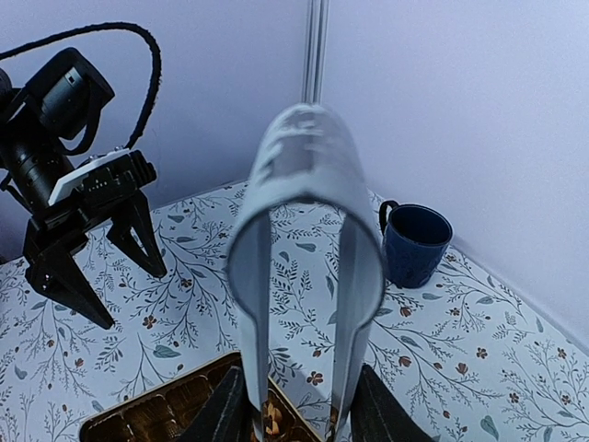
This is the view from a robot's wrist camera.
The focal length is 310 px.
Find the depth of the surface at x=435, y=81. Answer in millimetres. 434 millimetres
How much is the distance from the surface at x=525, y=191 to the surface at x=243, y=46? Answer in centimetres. 54.3 centimetres
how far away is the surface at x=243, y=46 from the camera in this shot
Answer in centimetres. 53.0 centimetres
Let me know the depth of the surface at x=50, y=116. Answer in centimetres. 19.4 centimetres
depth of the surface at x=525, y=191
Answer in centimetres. 37.0 centimetres
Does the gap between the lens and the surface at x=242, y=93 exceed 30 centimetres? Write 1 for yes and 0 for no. 1
